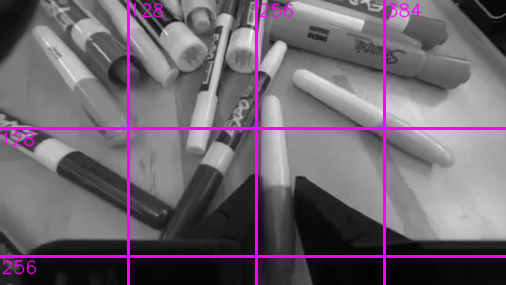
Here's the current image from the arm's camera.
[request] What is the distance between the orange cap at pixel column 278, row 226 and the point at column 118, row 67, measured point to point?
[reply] Around 0.104 m.
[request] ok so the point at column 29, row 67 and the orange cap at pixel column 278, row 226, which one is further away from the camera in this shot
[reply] The point at column 29, row 67.
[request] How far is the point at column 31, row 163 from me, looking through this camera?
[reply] Around 0.104 m.
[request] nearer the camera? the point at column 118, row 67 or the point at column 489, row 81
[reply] The point at column 118, row 67.
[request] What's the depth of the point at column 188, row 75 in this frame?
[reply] Around 0.136 m.
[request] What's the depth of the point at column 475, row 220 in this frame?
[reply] Around 0.117 m.
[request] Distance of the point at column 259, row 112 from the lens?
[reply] Around 0.131 m.
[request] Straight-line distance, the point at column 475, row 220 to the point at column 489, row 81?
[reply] Around 0.103 m.
